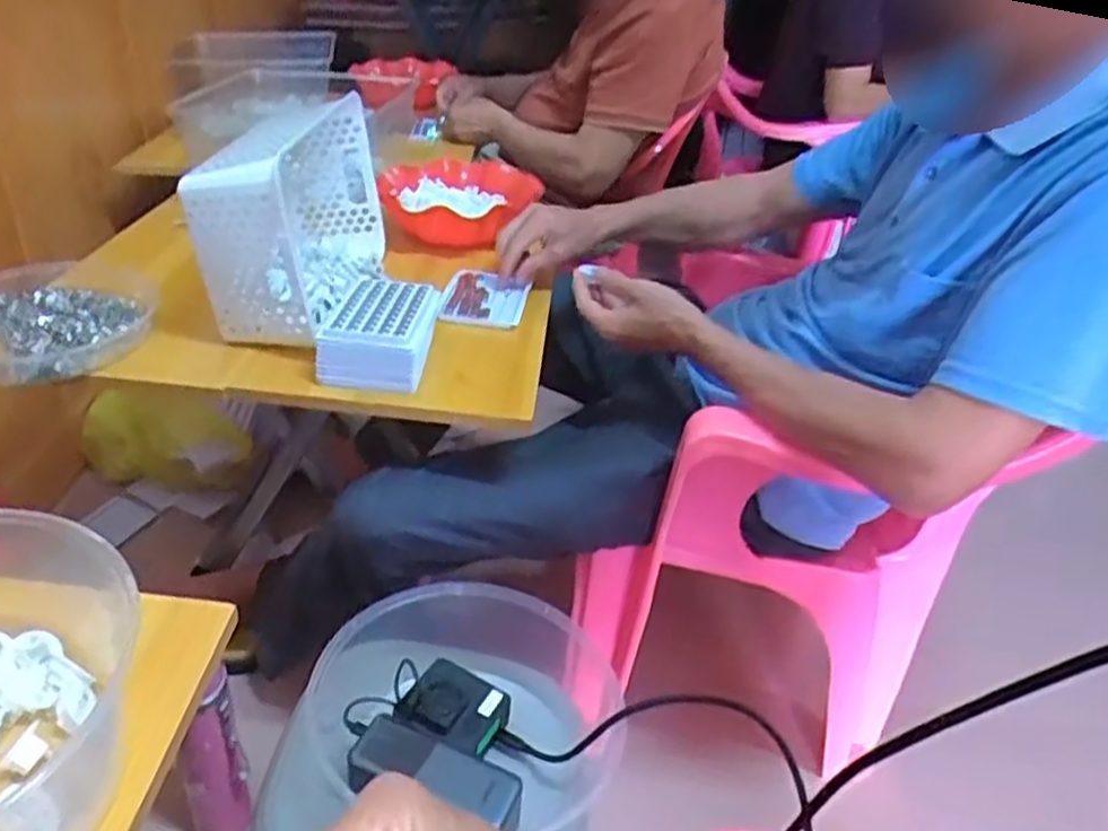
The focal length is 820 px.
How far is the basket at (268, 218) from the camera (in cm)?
91.5
